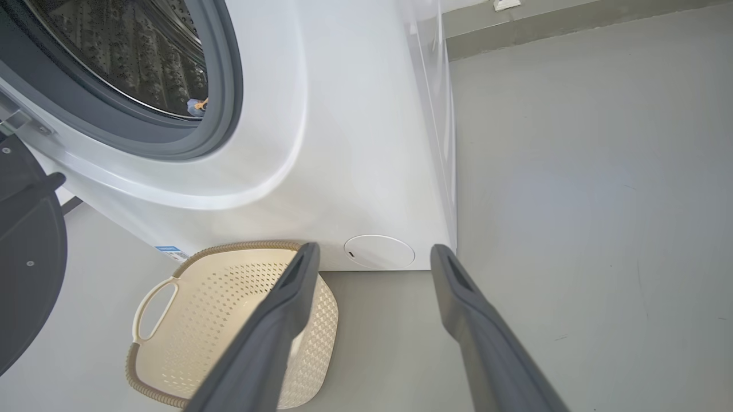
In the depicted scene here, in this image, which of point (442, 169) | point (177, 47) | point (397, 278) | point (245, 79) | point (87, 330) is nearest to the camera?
point (245, 79)

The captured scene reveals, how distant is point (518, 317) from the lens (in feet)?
1.22

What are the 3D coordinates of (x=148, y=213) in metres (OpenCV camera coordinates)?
(-0.357, 0.018, 0.444)

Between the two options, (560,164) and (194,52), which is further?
(194,52)

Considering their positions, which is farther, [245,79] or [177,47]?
[177,47]

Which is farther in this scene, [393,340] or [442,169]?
[393,340]

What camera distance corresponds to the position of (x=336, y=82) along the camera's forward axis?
0.718 ft

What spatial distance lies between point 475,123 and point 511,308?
0.43 m

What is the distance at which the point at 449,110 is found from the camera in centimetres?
49.6

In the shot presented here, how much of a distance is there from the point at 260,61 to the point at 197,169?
0.664ft

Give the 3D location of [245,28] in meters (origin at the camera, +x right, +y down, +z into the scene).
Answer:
(-0.097, -0.137, 0.217)

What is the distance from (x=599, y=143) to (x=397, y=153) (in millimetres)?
464

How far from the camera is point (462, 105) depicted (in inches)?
28.32

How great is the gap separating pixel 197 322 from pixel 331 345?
0.854 feet

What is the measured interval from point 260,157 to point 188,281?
0.31 meters

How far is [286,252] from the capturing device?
43.2 centimetres

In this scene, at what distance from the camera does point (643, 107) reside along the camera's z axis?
0.51 meters

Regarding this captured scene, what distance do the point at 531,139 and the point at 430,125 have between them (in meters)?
0.42

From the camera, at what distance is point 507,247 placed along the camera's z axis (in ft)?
1.45

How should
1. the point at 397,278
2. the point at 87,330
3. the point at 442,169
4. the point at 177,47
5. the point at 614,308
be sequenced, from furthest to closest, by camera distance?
1. the point at 87,330
2. the point at 177,47
3. the point at 397,278
4. the point at 614,308
5. the point at 442,169

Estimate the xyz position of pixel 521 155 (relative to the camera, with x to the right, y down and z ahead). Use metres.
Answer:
(0.302, -0.091, 0.545)

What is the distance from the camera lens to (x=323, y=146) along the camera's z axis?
0.889ft

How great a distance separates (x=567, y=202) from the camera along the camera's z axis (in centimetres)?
45.3
